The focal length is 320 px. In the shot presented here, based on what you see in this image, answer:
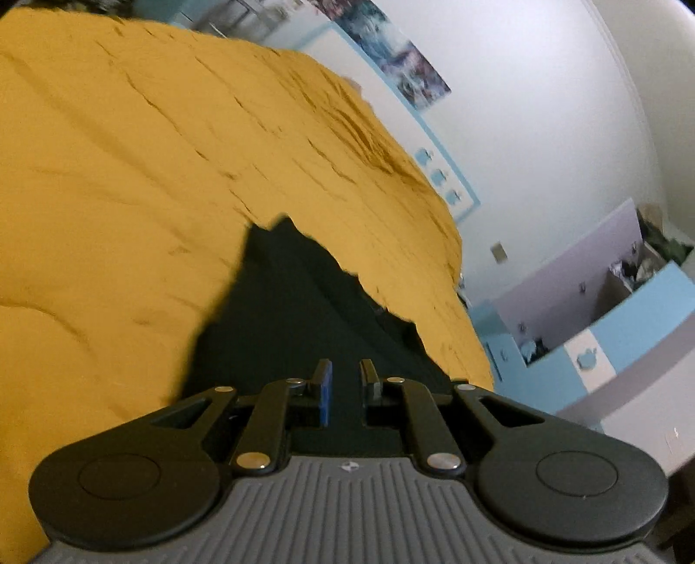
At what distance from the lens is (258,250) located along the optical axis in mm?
352

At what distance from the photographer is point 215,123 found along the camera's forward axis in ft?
1.55

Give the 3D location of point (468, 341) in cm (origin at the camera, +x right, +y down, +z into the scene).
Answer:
(43.5, 20.5, 114.2)

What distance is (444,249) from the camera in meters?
1.78

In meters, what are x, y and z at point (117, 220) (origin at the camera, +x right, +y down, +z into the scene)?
(-0.189, -0.053, 0.210)

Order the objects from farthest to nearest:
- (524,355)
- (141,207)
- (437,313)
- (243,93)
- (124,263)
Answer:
(524,355) → (437,313) → (243,93) → (141,207) → (124,263)

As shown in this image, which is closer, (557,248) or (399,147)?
(399,147)

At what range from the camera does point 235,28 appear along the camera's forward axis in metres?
1.33

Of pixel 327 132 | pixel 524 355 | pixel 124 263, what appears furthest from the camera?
pixel 524 355

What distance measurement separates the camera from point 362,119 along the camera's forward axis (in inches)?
59.96

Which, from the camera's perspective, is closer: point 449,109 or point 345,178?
point 345,178

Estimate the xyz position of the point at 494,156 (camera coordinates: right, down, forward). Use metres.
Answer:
(0.966, -0.877, 1.918)

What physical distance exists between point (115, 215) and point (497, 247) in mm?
2462

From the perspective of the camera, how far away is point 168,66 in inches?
16.39

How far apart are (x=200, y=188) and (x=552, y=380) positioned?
2.10m

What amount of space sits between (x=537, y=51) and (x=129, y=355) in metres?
2.49

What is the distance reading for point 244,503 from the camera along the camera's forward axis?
49 millimetres

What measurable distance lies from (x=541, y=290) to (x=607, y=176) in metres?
1.12

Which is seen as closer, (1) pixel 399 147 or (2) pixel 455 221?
(1) pixel 399 147

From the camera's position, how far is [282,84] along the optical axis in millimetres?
1103

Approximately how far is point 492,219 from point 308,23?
6.026 feet

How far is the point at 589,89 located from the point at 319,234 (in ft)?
7.89

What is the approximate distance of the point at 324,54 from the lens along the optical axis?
1603mm
